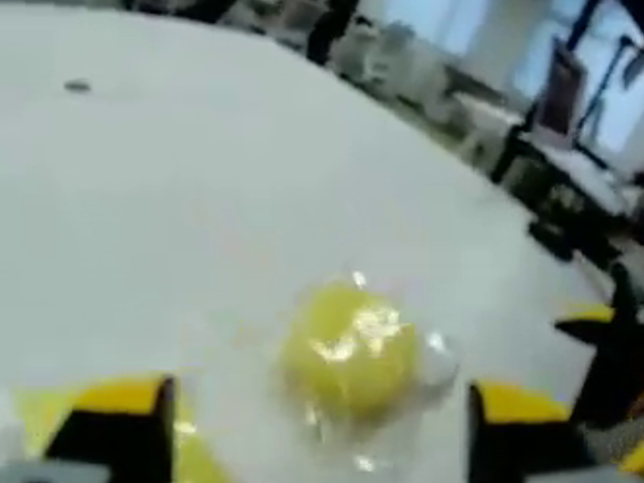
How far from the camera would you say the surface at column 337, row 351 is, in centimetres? The surface at column 337, row 351 sits about 21.2 centimetres away.
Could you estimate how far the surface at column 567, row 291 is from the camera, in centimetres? Estimated at 48.9 centimetres.
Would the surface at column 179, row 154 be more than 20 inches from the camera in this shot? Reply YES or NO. NO
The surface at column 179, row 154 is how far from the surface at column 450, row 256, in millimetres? Around 306 millimetres.
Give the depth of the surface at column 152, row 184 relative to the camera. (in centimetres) It's roughly 32.9 centimetres from the lens.
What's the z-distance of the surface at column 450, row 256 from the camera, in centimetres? Around 43.6 centimetres.
